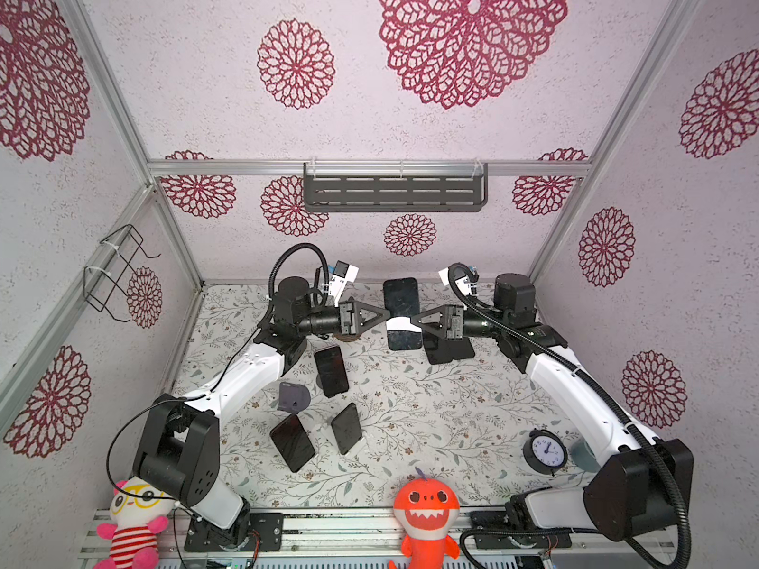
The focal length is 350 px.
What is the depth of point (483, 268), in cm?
126.0
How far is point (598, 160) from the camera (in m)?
0.92
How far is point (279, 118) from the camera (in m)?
0.87
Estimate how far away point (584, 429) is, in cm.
48.3
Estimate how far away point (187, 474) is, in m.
0.44
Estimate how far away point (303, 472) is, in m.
0.83
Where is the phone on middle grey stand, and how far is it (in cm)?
(331, 369), 90.5 cm
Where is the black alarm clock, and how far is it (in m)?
(543, 452), 0.838 m
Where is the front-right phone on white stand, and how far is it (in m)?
(346, 427), 0.932 m
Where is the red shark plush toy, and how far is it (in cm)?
(425, 509), 70.5 cm
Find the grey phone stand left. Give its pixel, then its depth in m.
(293, 398), 0.906 m
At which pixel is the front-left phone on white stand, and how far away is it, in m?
(297, 448), 0.981 m
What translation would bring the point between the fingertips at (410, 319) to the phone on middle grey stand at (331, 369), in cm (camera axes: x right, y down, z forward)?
-17.1, 12.9, 18.6
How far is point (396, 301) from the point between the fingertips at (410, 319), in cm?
4.8
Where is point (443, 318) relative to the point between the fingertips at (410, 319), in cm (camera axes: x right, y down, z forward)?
5.9, -0.3, -3.4
